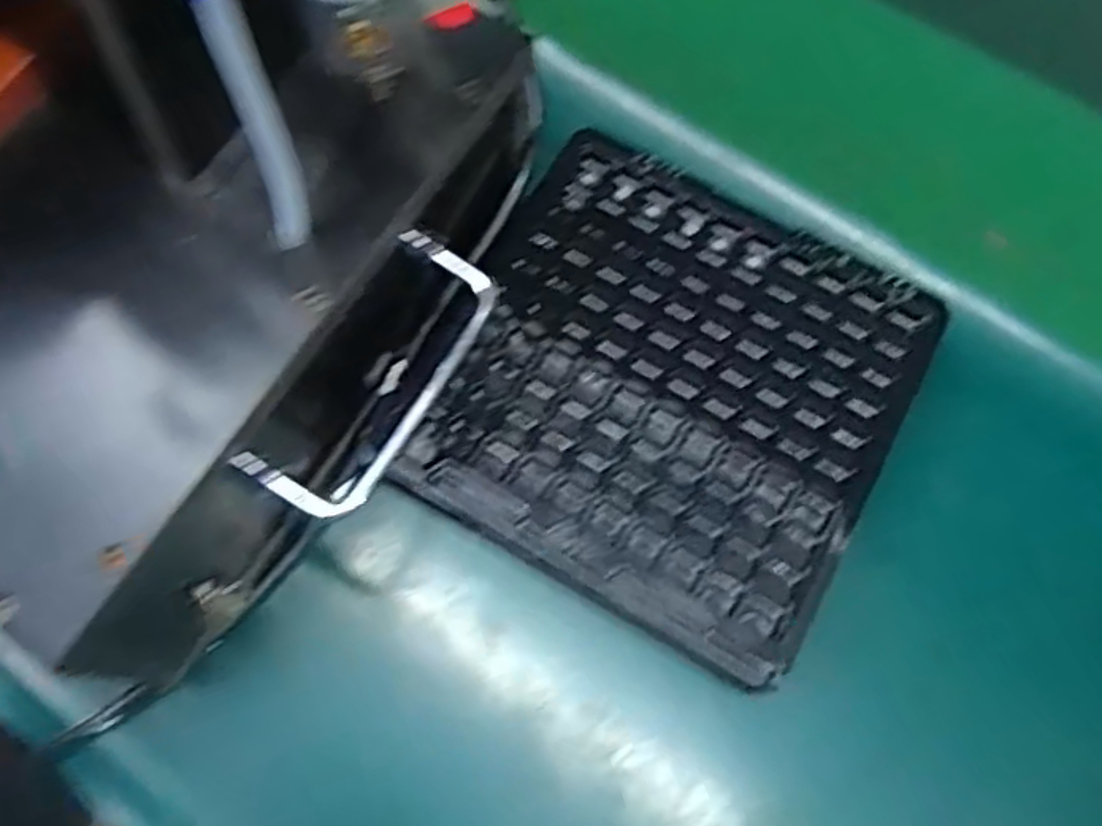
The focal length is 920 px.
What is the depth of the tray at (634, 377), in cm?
34.0
